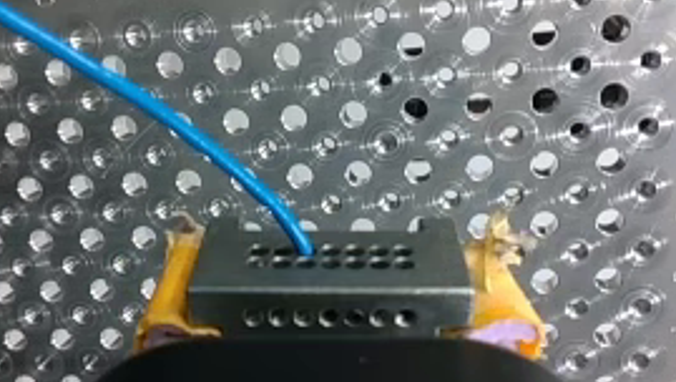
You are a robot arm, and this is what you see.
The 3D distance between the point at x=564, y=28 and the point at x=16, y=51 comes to 18.2 centimetres.
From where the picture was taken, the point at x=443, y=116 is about 24.6 centimetres away.
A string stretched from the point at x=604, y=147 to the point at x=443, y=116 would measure 5.1 centimetres.
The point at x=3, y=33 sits 26.0 centimetres from the camera.
